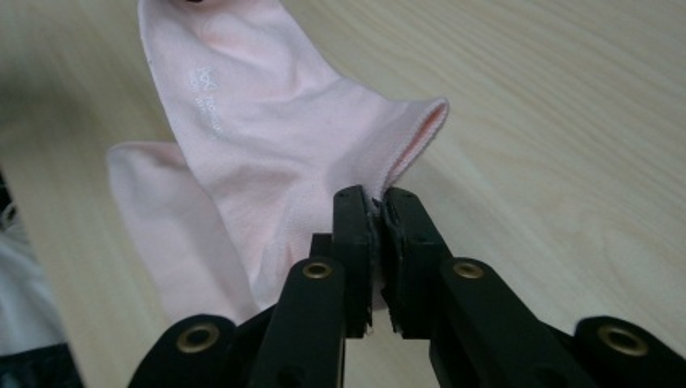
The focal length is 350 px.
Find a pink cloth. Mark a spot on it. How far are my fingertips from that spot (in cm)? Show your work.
Where the fingertips would meet: at (369, 220), depth ≈ 11.2 cm
Pink cloth: at (288, 134), depth ≈ 12.9 cm
Ahead = object depth − fingertip depth = 12.9 − 11.2 = 1.7 cm
Right of the fingertips ≈ -2.8 cm
Down from the fingertips ≈ -3.0 cm
Straight-line distance = √(ahead² + right² + down²) = √(1.7² + (-2.8)² + (-3.0)²) = 4.4 cm
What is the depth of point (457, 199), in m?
0.199
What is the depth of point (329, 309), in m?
0.060
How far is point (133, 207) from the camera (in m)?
0.218
